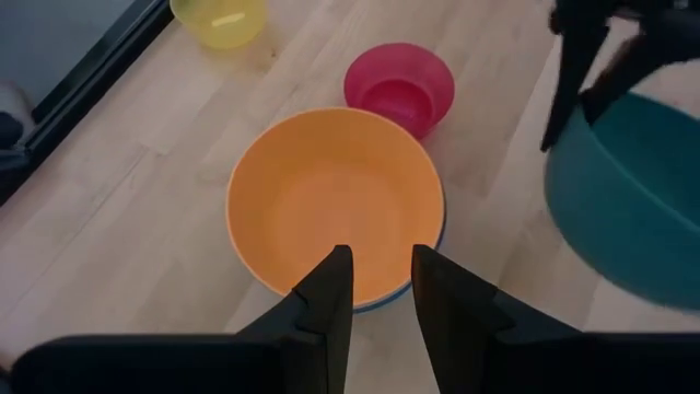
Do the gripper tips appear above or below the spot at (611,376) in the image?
Above.
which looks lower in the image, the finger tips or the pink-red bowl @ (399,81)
The finger tips.
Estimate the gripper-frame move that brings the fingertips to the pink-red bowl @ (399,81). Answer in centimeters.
4.7 centimeters to the right, then 4.4 centimeters up, then 36.4 centimeters forward.
